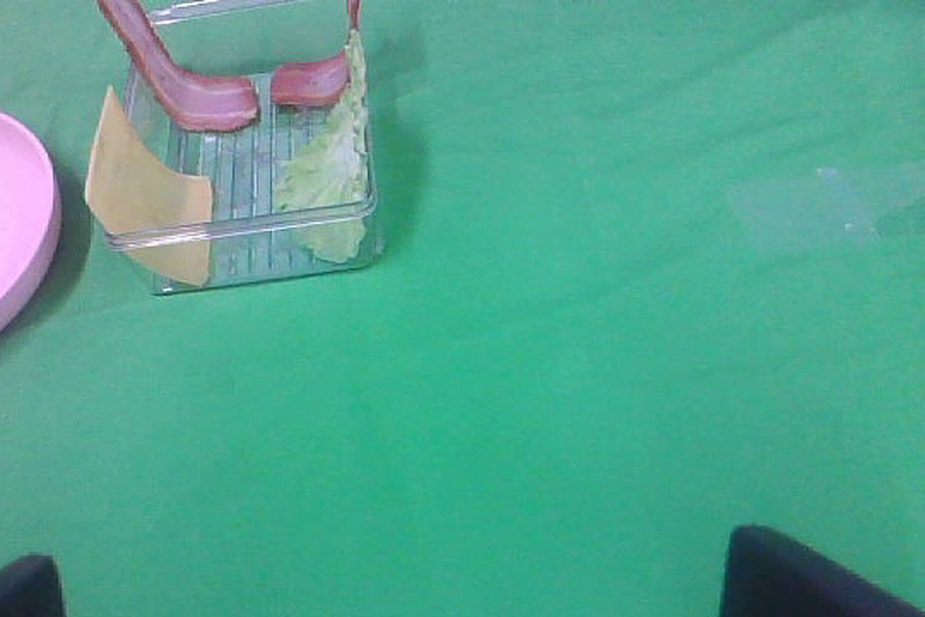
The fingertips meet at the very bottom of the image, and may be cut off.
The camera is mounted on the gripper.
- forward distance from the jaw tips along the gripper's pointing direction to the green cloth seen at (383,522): 0.210 m.
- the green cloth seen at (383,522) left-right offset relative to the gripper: Right by 0.007 m.
